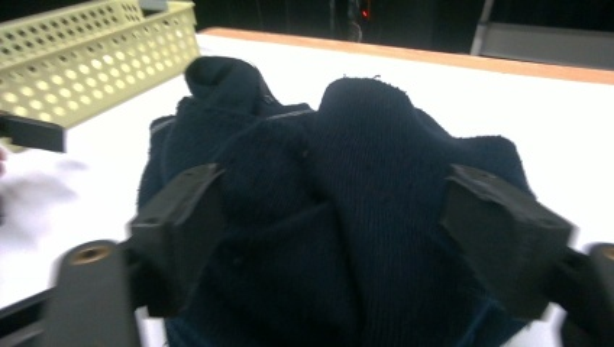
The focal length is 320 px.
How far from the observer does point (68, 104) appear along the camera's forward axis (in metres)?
0.35

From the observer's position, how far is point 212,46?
0.54m

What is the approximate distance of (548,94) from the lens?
330mm

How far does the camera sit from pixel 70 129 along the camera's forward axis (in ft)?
1.17

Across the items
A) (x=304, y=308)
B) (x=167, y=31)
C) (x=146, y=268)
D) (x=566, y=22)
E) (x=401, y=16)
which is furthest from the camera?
(x=401, y=16)

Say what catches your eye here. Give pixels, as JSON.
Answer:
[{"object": "cloth", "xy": [348, 180]}]

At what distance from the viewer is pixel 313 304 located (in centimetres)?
9.1

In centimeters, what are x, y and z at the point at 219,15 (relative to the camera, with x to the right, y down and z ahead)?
(-35.9, -65.6, 129.6)

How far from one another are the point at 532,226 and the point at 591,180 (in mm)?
237

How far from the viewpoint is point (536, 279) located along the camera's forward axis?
66 millimetres

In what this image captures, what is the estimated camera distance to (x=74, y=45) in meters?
0.34

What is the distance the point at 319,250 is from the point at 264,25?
1.55m

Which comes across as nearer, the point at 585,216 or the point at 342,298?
the point at 342,298

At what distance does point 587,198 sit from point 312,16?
5.175 ft

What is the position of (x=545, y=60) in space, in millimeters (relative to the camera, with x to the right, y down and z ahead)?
(1026, -488, 1341)

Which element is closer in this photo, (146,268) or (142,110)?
(146,268)

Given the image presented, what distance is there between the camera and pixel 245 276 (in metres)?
0.09
